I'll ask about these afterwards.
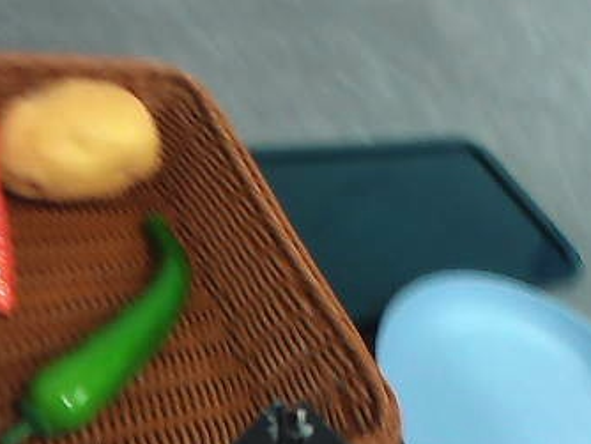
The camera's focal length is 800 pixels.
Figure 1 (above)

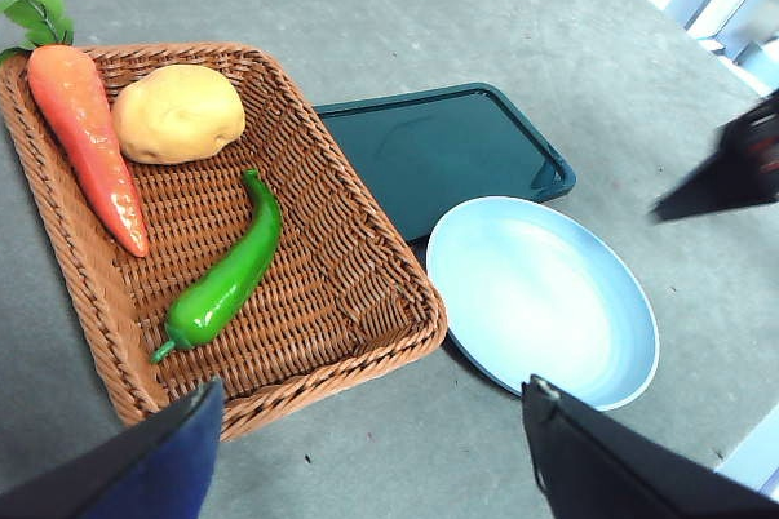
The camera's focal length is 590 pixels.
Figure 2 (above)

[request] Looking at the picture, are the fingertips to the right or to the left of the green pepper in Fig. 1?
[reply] right
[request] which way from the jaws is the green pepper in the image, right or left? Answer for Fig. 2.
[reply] left
